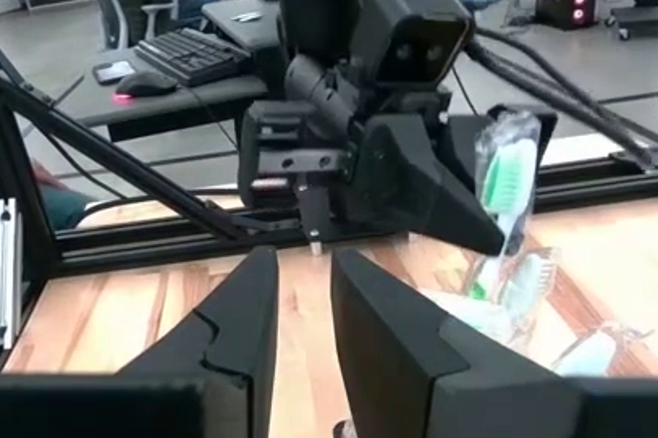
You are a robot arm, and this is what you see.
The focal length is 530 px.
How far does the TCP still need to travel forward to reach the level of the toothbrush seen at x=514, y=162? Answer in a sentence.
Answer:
Along where the gripper points, the separation between its tips and the toothbrush seen at x=514, y=162 is 9.5 centimetres.
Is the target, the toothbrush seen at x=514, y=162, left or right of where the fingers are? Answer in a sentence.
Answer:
With respect to the fingers, the toothbrush seen at x=514, y=162 is located on the right.
